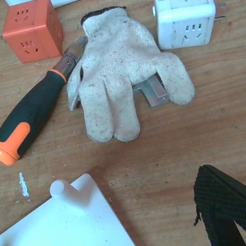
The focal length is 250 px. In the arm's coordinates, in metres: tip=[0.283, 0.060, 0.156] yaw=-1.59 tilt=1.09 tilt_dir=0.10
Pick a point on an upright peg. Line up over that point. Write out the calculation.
Upright peg: pixel (59, 188)
Going straight down, the gripper lands at: (129, 224)
Offset right in the image: about -0.038 m
Offset up in the image: about 0.014 m
Image right, in the arm's axes = (cos(yaw), sin(yaw)) = (cos(-1.59), sin(-1.59)) = (-0.019, -1.000)
Image up, in the arm's axes = (-sin(yaw), cos(yaw)) = (1.000, -0.019)
Move = offset right * image right + offset up * image up = -0.038 * (-0.019, -1.000) + 0.014 * (1.000, -0.019) = (0.015, 0.038) m
New position = tip + move = (0.283, 0.060) + (0.015, 0.038) = (0.298, 0.098) m
Distance to move = sqrt(0.015^2 + 0.038^2) = 0.041 m
Already lined up (within 0.02 m)? 0.041 >= 0.02, so no
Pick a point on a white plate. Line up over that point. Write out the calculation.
White plate: pixel (71, 221)
Going straight down, the gripper lands at: (129, 224)
Offset right in the image: about -0.048 m
Offset up in the image: about 0.002 m
Image right, in the arm's axes = (cos(yaw), sin(yaw)) = (cos(-1.59), sin(-1.59)) = (-0.019, -1.000)
Image up, in the arm's axes = (-sin(yaw), cos(yaw)) = (1.000, -0.019)
Move = offset right * image right + offset up * image up = -0.048 * (-0.019, -1.000) + 0.002 * (1.000, -0.019) = (0.003, 0.048) m
New position = tip + move = (0.283, 0.060) + (0.003, 0.048) = (0.286, 0.108) m
Distance to move = sqrt(0.003^2 + 0.048^2) = 0.048 m
Already lined up (within 0.02 m)? 0.048 >= 0.02, so no
